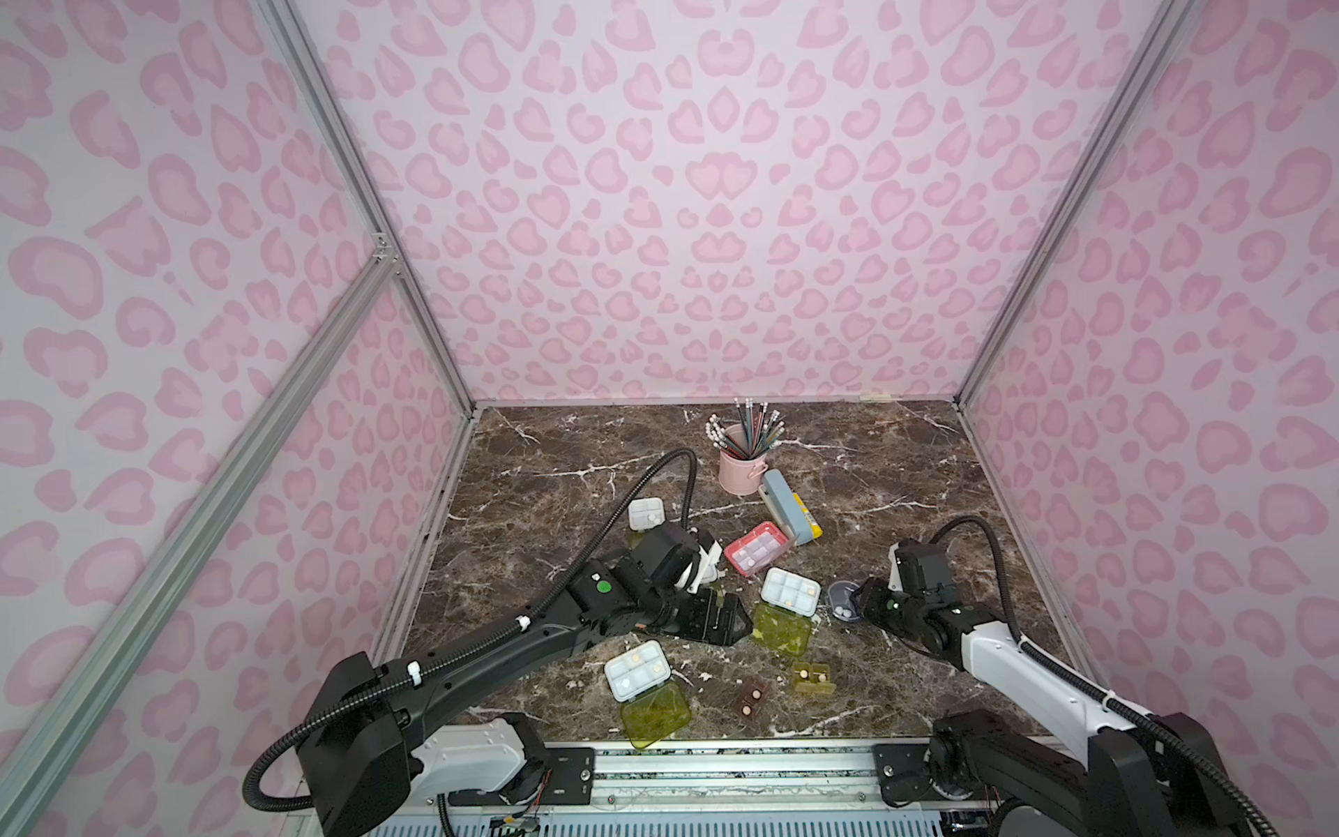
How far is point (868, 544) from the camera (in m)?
0.996
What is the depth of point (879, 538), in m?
1.004
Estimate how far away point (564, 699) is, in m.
0.825
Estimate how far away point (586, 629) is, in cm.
52.8
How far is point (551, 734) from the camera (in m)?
0.794
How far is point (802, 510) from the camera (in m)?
1.002
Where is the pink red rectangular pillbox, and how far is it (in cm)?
(762, 545), 98.5 cm
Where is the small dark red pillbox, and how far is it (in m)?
(752, 696), 0.817 m
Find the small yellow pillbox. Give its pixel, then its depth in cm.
(813, 679), 81.9 cm
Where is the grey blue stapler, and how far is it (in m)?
(775, 490), 1.002 m
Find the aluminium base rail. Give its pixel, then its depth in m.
(812, 777), 0.761 m
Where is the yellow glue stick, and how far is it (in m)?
(817, 531), 0.990 m
